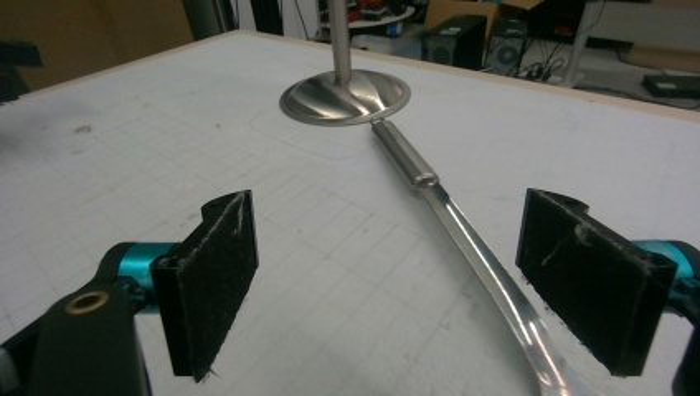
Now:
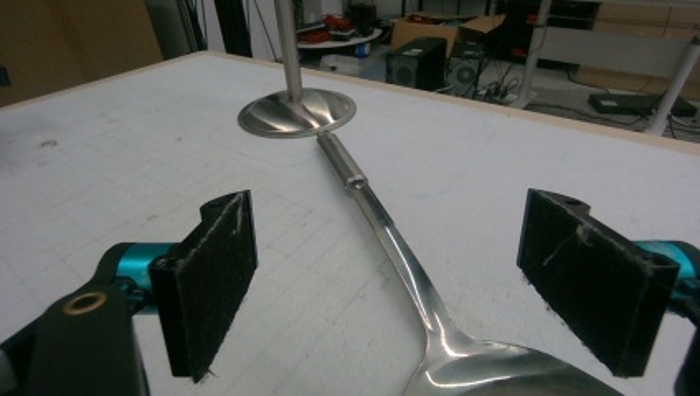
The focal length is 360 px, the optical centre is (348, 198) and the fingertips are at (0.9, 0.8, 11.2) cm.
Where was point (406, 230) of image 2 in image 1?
[491, 241]
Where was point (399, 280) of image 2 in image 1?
[494, 308]
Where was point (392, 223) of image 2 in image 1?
[475, 234]
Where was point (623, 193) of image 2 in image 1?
out of view
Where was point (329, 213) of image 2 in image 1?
[394, 217]
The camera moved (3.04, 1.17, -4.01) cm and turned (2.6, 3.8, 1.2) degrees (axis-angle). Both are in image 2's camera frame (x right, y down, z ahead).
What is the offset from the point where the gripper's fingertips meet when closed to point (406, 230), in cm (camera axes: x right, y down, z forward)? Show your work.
Same point in image 1: (491, 241)
Lens distortion: small
With the camera's turn undone = (491, 241) rotated by (-2.6, -3.8, -1.2) degrees = (466, 254)
Shift in x = 466 - 406 = 60 px
Pixels from centre = 466 - 348 = 118 px
Depth = (focal length × move right - pixels from centre × move ahead) / shift = (360 × 3.04 - 118 × (-4.01)) / 60 = (1094.4 - (-473.18)) / 60 = 1567.58 / 60 = 26.1 cm
Right of the camera = (x - centre x) × depth / focal length = (406 - 348) × 26.1 / 360 = 4.2 cm
Down from the camera = (y - centre y) × depth / focal length = (230 - 198) × 26.1 / 360 = 2.3 cm
Offset = (right, down, depth) - fingertips = (4.2, 2.3, 26.1) - (0.9, 0.8, 11.2) = (3.3, 1.5, 14.9) cm
Is that point where the fingertips would close? no
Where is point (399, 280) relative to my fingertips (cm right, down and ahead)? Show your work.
Same point in image 1: (494, 308)
Lens distortion: small
With the camera's turn undone = (494, 308) rotated by (-2.6, -3.8, -1.2) degrees = (471, 320)
Shift in x = 471 - 399 = 72 px
Pixels from centre = 471 - 348 = 123 px
Depth = (focal length × move right - pixels from centre × move ahead) / shift = (360 × 3.04 - 123 × (-4.01)) / 72 = (1094.4 - (-493.23)) / 72 = 1587.63 / 72 = 22.1 cm
Right of the camera = (x - centre x) × depth / focal length = (399 - 348) × 22.1 / 360 = 3.1 cm
Down from the camera = (y - centre y) × depth / focal length = (280 - 198) × 22.1 / 360 = 5.0 cm
Offset = (right, down, depth) - fingertips = (3.1, 5.0, 22.1) - (0.9, 0.8, 11.2) = (2.2, 4.2, 10.9) cm
Is that point where the fingertips would close? no
